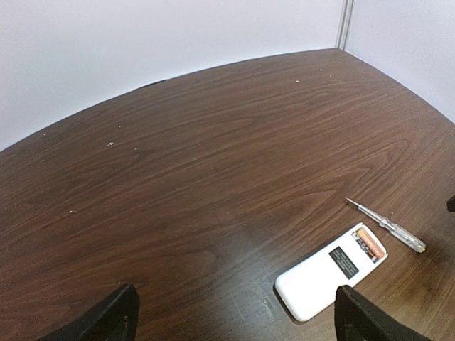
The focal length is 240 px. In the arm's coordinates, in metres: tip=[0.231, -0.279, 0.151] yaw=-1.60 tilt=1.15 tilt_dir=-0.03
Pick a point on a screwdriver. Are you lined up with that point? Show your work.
Screwdriver: pixel (399, 232)
Spot straight below the gripper: (237, 329)
Error right in the image ≈ 0.207 m
Error up in the image ≈ 0.091 m
Image right, in the arm's axes = (cos(yaw), sin(yaw)) = (cos(-1.60), sin(-1.60)) = (-0.029, -1.000)
Image up, in the arm's axes = (-sin(yaw), cos(yaw)) = (1.000, -0.029)
Move = error right × image right + error up × image up = 0.207 × (-0.029, -1.000) + 0.091 × (1.000, -0.029) = (0.085, -0.210) m
Target = tip + move = (0.231, -0.279) + (0.085, -0.210) = (0.316, -0.489) m
Distance to move = √(0.085² + (-0.210)²) = 0.227 m
Lined up (within 0.02 m)? 0.227 ≥ 0.02, so no
